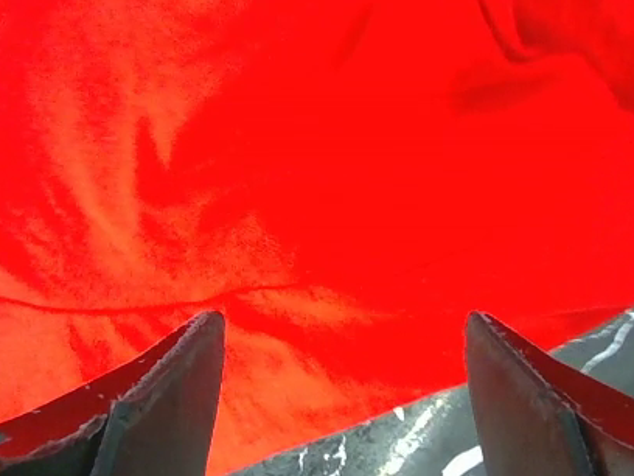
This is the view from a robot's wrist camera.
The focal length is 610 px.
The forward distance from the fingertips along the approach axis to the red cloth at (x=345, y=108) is 6 cm.
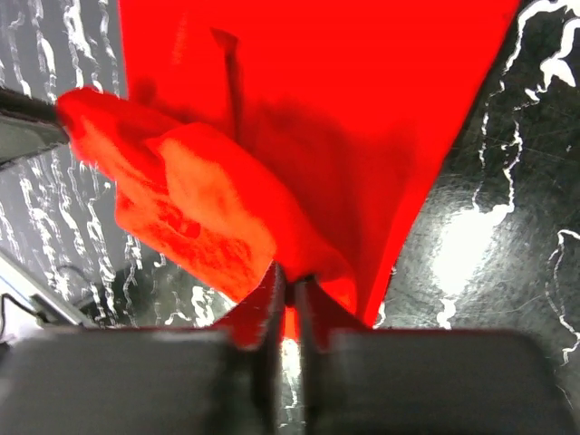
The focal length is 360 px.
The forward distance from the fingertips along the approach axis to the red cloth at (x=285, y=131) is 8 cm.
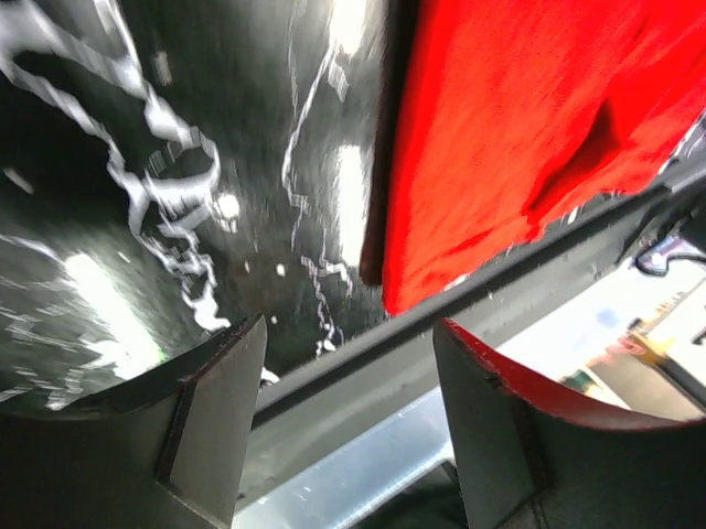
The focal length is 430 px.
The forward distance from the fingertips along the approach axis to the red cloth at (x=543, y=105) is 8 cm.
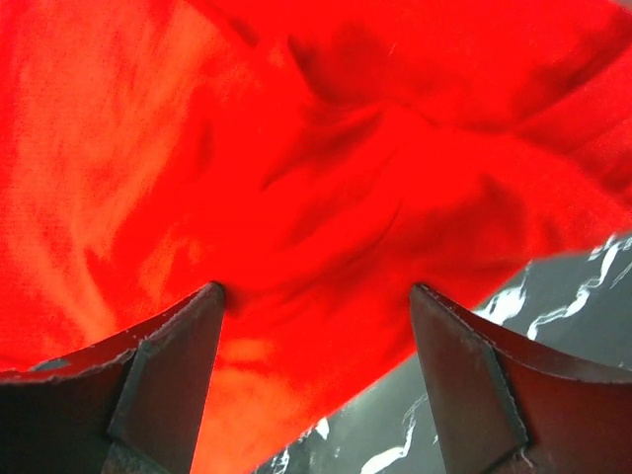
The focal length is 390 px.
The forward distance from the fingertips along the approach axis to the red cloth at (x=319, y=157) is 3 cm.
